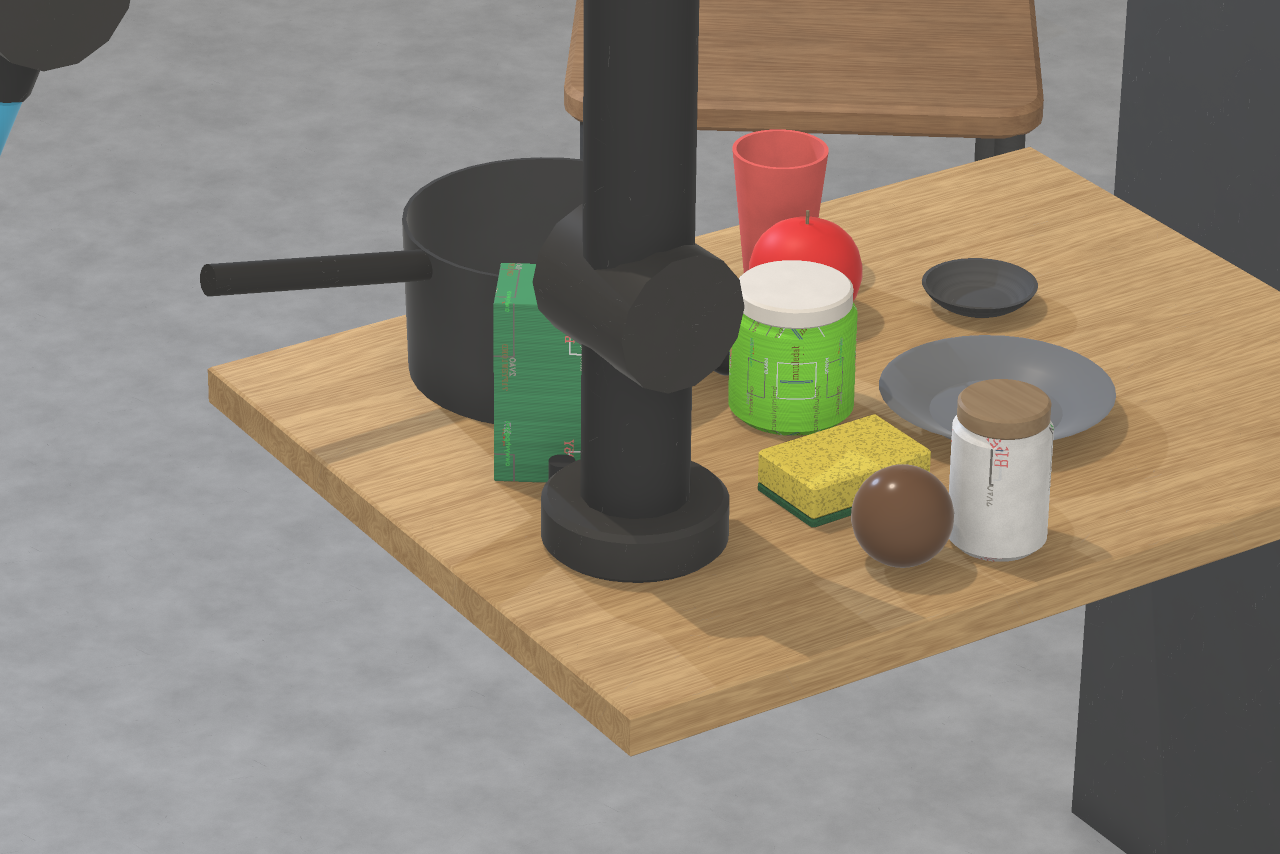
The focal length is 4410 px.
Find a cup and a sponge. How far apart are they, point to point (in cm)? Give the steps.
Cup: at (776, 181), depth: about 317.4 cm
Sponge: at (833, 467), depth: about 291.6 cm
Offset across the image: about 20.6 cm
Depth offset = 317.4 - 291.6 = 25.8 cm
Total distance = sqrt(offset across the image^2 + depth offset^2) = sqrt(20.6^2 + 25.8^2) = 33.0 cm
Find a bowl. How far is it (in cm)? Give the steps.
Position in the image: (979, 286)
Opposite edges: (924, 288), (1037, 288)
Size in pixels = 1037 - 924 = 113 px
Real size: about 8.2 cm
Distance = focal length * real size / size in pixels = 4410 * 8.2 / 113 = 320.0 cm
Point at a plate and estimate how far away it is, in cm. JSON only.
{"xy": [971, 359], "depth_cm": 309.8}
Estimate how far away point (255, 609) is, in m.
4.10
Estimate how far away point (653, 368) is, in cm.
277.0
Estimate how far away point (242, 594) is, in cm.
412.8
